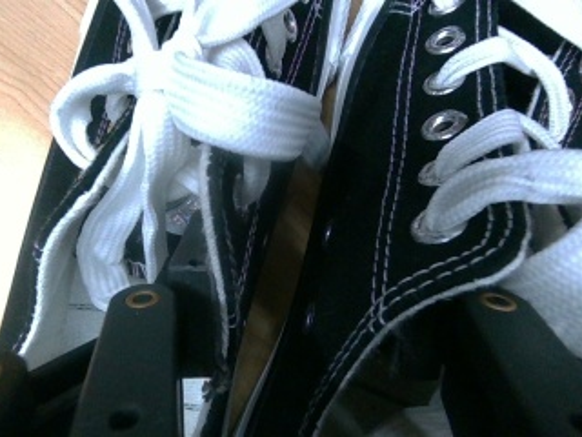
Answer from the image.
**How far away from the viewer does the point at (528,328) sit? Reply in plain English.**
The camera is 6.5 cm from the point at (528,328).

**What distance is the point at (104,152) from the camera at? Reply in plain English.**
Close to 7.7 cm.

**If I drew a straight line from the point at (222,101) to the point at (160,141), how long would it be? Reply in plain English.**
I get 1.6 cm.

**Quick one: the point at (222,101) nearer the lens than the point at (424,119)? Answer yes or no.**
yes

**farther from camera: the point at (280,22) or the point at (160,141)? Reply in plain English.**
Probably the point at (280,22).

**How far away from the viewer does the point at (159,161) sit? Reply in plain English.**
The depth is 7.4 cm.

